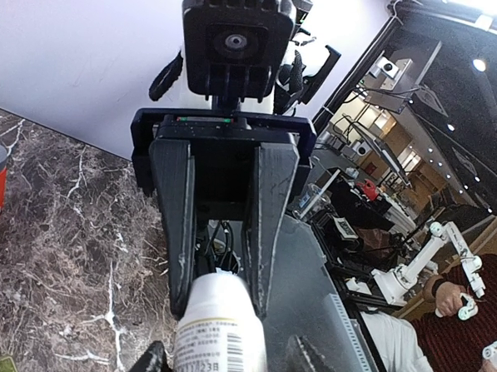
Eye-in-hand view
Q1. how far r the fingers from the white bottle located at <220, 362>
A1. The fingertips are 2.1 centimeters from the white bottle located at <220, 362>.

